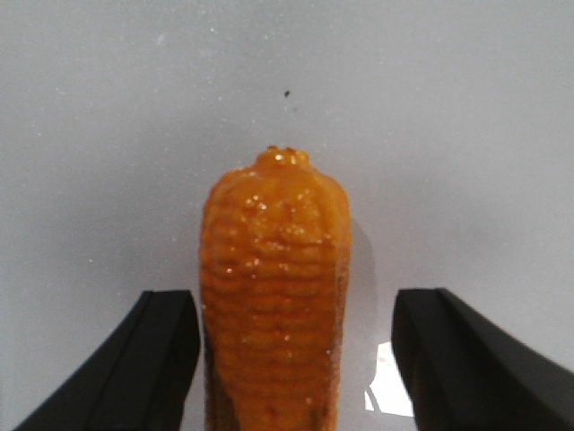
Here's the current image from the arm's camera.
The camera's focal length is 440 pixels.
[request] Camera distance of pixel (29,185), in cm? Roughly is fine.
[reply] 16 cm from the camera.
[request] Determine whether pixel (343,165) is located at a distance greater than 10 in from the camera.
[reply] nope
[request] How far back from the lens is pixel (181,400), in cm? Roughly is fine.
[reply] Maybe 10 cm.
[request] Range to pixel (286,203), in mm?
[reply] About 112 mm from the camera.
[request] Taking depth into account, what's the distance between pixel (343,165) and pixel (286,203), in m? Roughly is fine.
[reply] Best guess: 0.05 m.
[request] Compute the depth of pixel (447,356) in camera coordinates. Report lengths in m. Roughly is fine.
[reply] The depth is 0.09 m.
